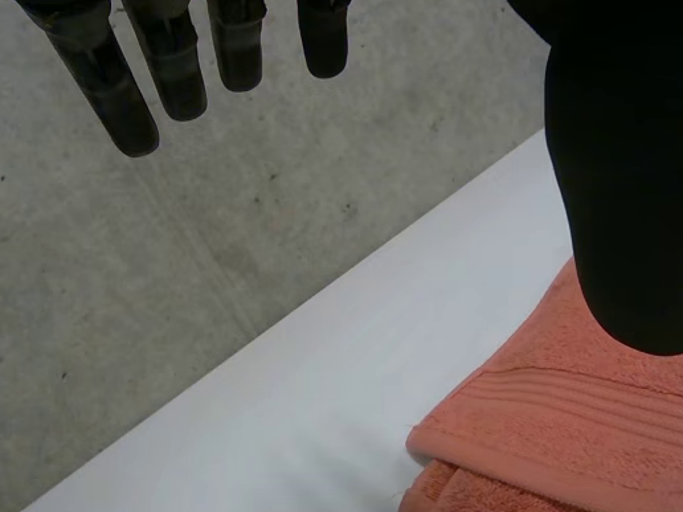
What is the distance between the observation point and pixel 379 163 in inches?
30.50

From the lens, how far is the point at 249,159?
0.69 meters

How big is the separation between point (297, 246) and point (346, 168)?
135 millimetres

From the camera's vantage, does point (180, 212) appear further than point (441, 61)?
No

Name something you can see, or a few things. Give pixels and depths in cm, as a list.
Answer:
- towel (604, 467): 22.4 cm

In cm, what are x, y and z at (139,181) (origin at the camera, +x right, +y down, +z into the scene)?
(-24.3, -8.9, 62.6)

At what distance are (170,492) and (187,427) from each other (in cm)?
11.2

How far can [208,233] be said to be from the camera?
66.3 cm

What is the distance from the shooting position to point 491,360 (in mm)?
336

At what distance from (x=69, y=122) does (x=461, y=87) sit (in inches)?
22.59

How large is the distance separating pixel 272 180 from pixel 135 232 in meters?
0.19

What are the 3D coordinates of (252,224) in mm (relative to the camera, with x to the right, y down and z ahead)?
(-118, -42, 689)

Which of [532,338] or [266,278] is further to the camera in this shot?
[266,278]

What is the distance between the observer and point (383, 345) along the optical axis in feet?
1.50

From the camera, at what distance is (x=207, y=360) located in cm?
66.1

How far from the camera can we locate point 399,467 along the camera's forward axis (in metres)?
0.30

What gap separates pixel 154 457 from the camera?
1.642ft

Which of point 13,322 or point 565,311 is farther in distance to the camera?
point 13,322
